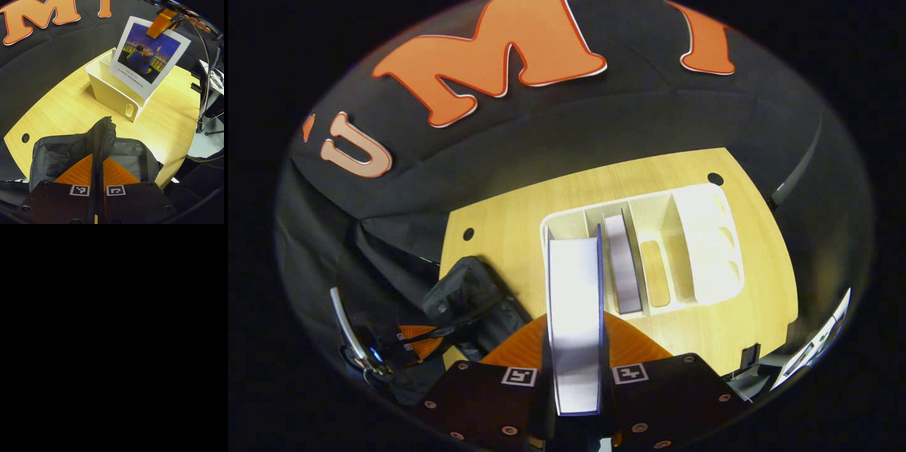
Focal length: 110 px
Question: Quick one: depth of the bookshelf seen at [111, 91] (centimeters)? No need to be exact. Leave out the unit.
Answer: 35

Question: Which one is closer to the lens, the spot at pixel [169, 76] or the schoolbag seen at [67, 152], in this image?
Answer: schoolbag seen at [67, 152]

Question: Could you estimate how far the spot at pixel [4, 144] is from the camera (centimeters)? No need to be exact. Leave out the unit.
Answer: 36

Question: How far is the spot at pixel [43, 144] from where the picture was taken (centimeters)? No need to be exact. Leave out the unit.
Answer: 30

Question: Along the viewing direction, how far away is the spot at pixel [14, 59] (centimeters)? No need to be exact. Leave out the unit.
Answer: 23

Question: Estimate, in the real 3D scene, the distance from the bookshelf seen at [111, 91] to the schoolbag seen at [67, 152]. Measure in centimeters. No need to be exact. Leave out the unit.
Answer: 27

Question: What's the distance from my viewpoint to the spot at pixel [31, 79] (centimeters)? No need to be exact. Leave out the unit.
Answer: 37

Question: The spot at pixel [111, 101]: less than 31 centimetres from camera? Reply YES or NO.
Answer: NO.

